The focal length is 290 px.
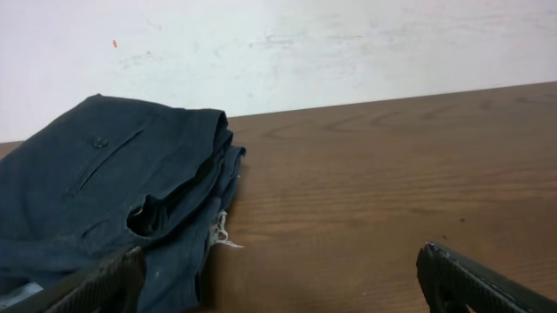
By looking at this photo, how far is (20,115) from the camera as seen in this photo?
1.815 ft

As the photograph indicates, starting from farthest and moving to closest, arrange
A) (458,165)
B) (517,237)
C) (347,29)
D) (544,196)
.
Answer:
(347,29), (458,165), (544,196), (517,237)

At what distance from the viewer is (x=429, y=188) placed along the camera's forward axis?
1.215 ft

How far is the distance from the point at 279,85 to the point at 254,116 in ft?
0.27

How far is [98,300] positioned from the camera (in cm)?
7.3

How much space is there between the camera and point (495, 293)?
62 mm

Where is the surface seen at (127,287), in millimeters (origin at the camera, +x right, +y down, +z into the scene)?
(-45, 39, 85)

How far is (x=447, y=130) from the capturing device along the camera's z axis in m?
0.50

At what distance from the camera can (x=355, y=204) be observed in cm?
35.6

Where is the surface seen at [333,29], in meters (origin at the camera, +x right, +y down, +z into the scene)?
(0.103, -0.239, 0.540)

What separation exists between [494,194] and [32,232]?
484 millimetres

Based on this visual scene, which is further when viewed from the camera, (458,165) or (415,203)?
(458,165)

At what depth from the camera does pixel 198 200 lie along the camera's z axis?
0.28 m

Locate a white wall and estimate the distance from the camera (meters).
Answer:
(306, 41), 0.545 meters

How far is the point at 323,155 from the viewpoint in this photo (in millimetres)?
456

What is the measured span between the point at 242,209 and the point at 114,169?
0.492 feet

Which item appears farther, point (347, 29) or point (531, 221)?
point (347, 29)

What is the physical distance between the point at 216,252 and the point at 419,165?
0.31 meters
